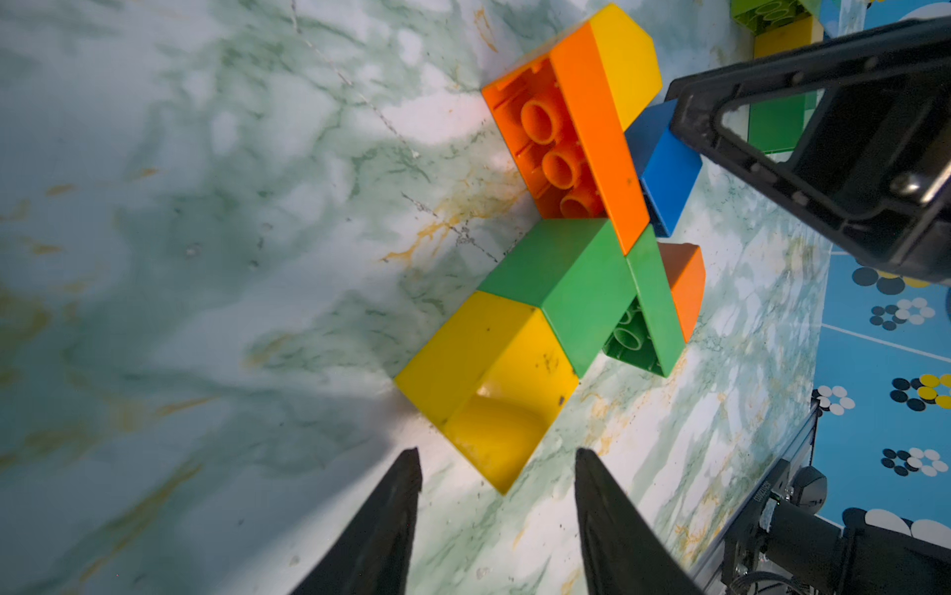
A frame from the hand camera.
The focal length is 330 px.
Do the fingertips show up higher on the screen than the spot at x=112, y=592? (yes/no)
Yes.
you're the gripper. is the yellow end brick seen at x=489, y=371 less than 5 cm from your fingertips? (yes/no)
Yes.
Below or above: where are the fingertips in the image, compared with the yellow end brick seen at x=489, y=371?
Below.
